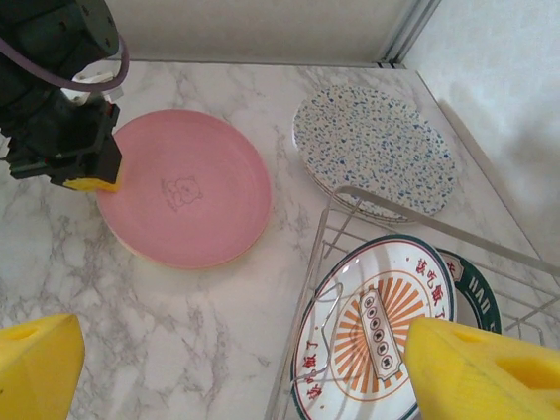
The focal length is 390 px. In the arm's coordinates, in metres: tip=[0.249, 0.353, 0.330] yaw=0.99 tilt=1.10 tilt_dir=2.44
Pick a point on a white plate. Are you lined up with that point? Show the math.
White plate: at (372, 332)
Spot straight below the gripper: below the picture
Gap right in the picture ≈ 0.158 m
Gap up in the picture ≈ 0.073 m
Picture right, in the arm's axes = (cos(yaw), sin(yaw)) = (cos(0.99), sin(0.99)) = (0.549, 0.836)
Picture up, in the arm's axes = (-sin(yaw), cos(yaw)) = (-0.836, 0.549)
Move = gap right × picture right + gap up × picture up = 0.158 × (0.549, 0.836) + 0.073 × (-0.836, 0.549) = (0.026, 0.172) m
Target = tip + move = (0.249, 0.353) + (0.026, 0.172) = (0.275, 0.525) m
Length of the move = √(0.026² + 0.172²) = 0.174 m
Lined up (within 0.02 m)? 0.174 ≥ 0.02, so no
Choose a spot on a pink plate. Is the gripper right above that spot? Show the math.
Pink plate: at (188, 187)
Spot straight below the gripper: below the picture
Gap right in the picture ≈ -0.004 m
Gap up in the picture ≈ 0.257 m
Picture right, in the arm's axes = (cos(yaw), sin(yaw)) = (cos(0.99), sin(0.99)) = (0.549, 0.836)
Picture up, in the arm's axes = (-sin(yaw), cos(yaw)) = (-0.836, 0.549)
Move = gap right × picture right + gap up × picture up = -0.004 × (0.549, 0.836) + 0.257 × (-0.836, 0.549) = (-0.217, 0.138) m
Target = tip + move = (0.249, 0.353) + (-0.217, 0.138) = (0.032, 0.491) m
Length of the move = √((-0.217)² + 0.138²) = 0.257 m
Lined up (within 0.02 m)? 0.257 ≥ 0.02, so no
